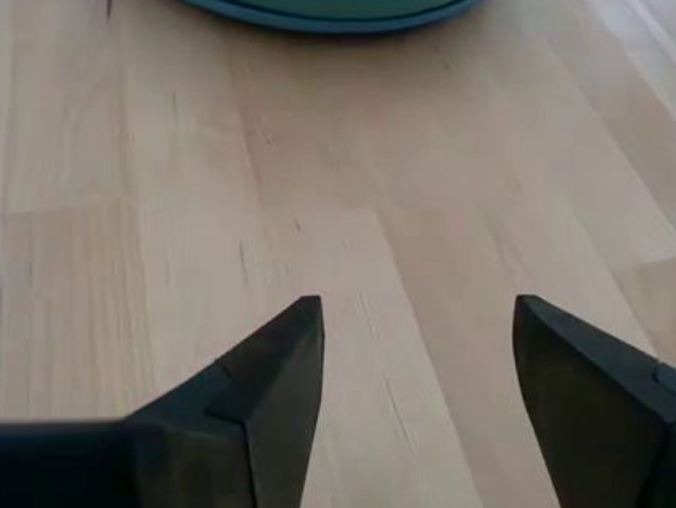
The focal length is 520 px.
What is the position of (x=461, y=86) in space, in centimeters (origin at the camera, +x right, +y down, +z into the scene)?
(6.5, -8.8, 27.0)

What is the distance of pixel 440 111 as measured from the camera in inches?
10.15

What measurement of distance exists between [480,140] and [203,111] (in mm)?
132

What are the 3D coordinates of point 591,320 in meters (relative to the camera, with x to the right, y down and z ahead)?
(0.103, 0.027, 0.206)

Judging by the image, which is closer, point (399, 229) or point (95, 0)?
point (399, 229)

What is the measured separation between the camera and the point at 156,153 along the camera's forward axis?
0.735 ft

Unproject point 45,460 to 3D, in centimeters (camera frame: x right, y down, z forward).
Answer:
(-2.0, 1.4, 3.7)

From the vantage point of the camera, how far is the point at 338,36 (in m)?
0.278

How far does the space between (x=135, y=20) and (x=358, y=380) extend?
0.212m

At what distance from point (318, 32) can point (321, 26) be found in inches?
0.79

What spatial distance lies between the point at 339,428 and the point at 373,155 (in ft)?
0.399

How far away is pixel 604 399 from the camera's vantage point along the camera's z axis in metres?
0.071

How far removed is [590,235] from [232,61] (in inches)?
7.43

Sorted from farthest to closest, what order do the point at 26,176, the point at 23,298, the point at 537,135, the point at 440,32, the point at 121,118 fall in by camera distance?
the point at 440,32 > the point at 537,135 > the point at 121,118 > the point at 26,176 > the point at 23,298

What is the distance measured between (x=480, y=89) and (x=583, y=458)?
0.751 feet

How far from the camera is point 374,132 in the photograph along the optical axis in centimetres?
24.5

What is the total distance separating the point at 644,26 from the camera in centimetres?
32.2

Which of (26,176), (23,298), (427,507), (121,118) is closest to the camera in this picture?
(427,507)

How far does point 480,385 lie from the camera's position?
0.614ft

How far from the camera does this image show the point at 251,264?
7.95 inches

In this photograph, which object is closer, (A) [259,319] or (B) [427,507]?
(B) [427,507]

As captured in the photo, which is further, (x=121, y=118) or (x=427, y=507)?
(x=121, y=118)

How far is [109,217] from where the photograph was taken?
0.205m
